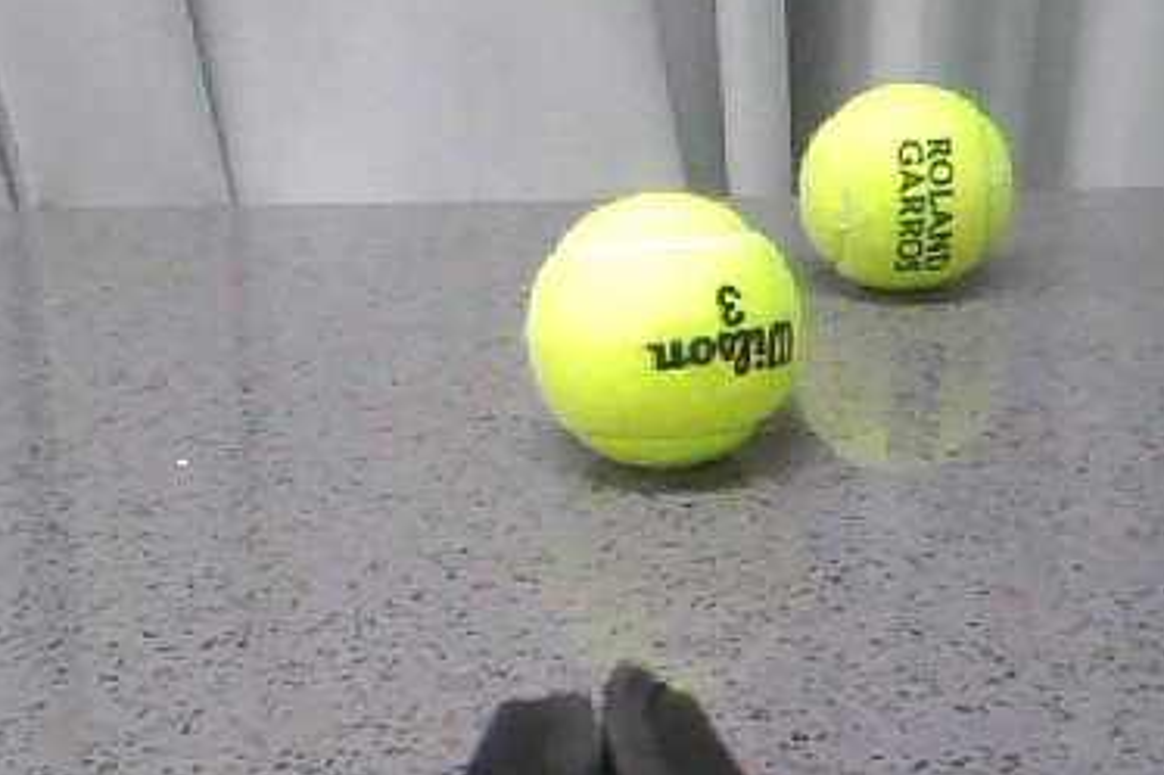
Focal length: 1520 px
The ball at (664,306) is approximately 6.4 centimeters in width.
